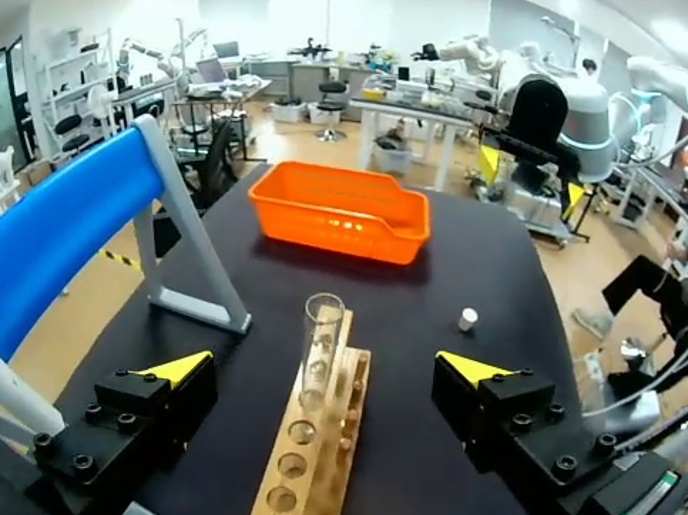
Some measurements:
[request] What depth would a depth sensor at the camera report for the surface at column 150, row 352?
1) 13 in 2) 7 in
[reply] 1)
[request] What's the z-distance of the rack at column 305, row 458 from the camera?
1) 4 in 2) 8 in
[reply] 2)
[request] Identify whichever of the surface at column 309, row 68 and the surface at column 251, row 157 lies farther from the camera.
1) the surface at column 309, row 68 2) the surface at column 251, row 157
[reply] 1)
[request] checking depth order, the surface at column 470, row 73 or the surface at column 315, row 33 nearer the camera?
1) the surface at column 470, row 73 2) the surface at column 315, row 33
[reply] 1)
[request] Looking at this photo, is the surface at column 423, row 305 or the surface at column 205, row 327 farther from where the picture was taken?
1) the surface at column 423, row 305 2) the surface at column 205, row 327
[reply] 1)
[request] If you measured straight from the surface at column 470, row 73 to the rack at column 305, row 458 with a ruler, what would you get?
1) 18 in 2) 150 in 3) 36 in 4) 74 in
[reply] 4)
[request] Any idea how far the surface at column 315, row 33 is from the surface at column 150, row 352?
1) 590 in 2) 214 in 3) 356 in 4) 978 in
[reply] 2)
